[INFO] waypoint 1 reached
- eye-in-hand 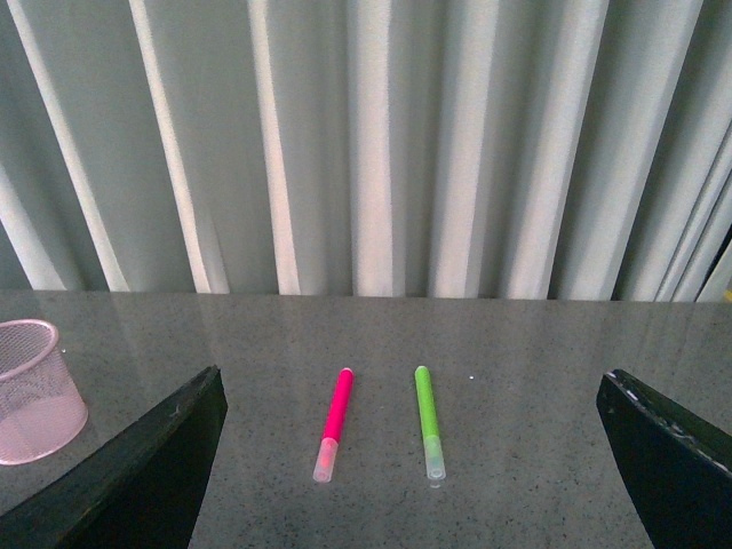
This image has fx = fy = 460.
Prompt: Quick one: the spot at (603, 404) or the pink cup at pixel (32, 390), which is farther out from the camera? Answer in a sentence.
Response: That's the pink cup at pixel (32, 390).

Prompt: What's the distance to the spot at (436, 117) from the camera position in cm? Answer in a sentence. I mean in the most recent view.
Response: It's about 57 centimeters away.

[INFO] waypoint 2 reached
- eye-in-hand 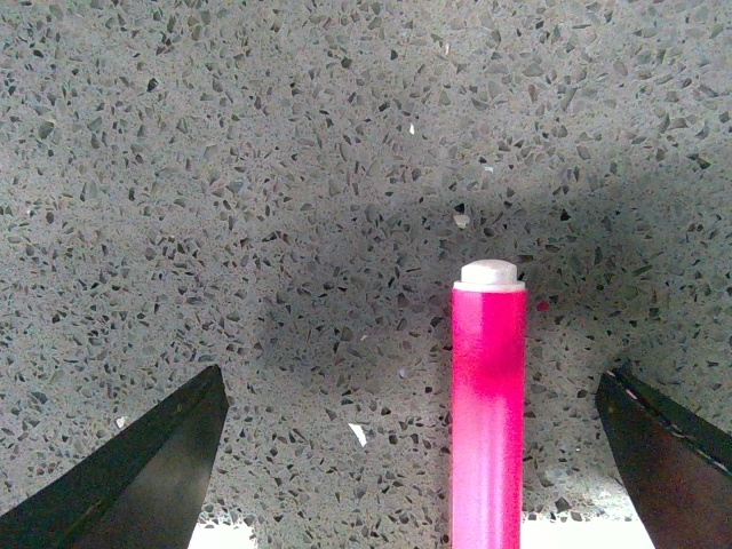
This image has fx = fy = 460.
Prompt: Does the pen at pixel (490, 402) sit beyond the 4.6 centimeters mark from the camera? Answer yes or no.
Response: yes

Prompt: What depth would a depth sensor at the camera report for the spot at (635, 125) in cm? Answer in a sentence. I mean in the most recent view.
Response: The spot at (635, 125) sits about 9 centimeters away.

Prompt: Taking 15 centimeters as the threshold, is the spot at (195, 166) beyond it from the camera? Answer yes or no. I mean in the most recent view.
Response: no

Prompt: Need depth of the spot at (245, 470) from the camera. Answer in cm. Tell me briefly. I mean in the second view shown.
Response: Roughly 11 centimeters.

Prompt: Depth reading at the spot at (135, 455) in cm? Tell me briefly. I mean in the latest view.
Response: 7 centimeters from the camera.

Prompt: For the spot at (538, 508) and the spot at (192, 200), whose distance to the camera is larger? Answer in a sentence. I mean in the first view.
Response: I'd go with the spot at (192, 200).

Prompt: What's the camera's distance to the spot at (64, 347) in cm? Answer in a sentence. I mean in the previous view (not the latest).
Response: It's 56 centimeters away.

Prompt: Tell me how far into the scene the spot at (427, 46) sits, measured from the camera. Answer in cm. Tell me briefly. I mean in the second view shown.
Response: Roughly 10 centimeters.

